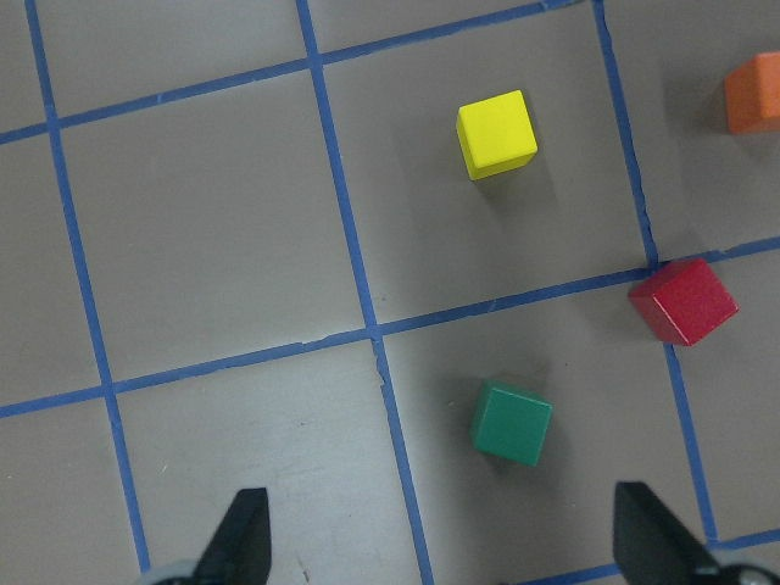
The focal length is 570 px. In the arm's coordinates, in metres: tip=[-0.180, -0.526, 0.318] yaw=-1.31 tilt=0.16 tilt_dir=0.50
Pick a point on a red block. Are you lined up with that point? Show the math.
Red block: pixel (684, 301)
Going straight down, the gripper lands at: (427, 379)
Gap right in the image ≈ 0.193 m
Gap up in the image ≈ 0.060 m
Image right, in the arm's axes = (cos(yaw), sin(yaw)) = (cos(-1.31), sin(-1.31)) = (0.258, -0.966)
Image up, in the arm's axes = (-sin(yaw), cos(yaw)) = (0.966, 0.258)
Move = gap right · image right + gap up · image up = 0.193 · (0.258, -0.966) + 0.060 · (0.966, 0.258) = (0.108, -0.171) m
New position = tip + move = (-0.180, -0.526) + (0.108, -0.171) = (-0.072, -0.697) m
Distance to move = √(0.108² + (-0.171)²) = 0.202 m
Lined up (within 0.02 m)? 0.202 ≥ 0.02, so no
